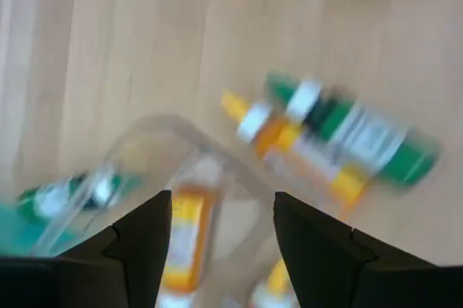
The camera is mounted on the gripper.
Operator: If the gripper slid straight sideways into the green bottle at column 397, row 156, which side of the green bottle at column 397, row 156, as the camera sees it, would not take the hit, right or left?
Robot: right
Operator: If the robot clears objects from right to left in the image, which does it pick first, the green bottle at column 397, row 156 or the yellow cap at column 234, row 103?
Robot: the green bottle
